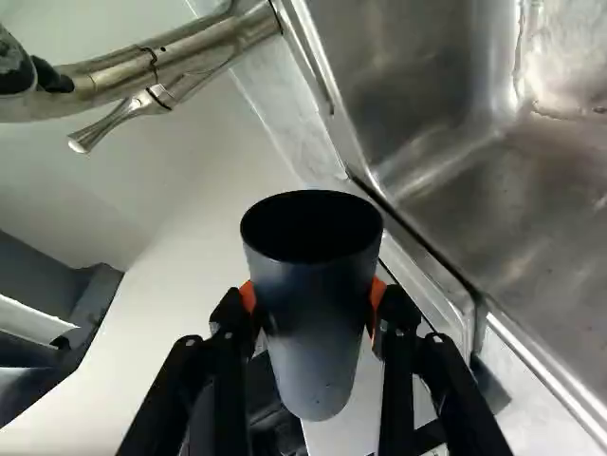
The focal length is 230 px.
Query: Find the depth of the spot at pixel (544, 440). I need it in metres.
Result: Maybe 0.263 metres.
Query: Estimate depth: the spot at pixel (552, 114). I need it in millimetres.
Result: Approximately 243 millimetres.
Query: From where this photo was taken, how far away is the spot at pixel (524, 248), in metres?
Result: Approximately 0.216 metres.
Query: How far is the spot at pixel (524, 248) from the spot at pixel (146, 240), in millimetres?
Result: I get 603 millimetres.
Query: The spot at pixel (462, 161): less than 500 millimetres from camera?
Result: yes
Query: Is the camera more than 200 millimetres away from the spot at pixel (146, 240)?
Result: yes
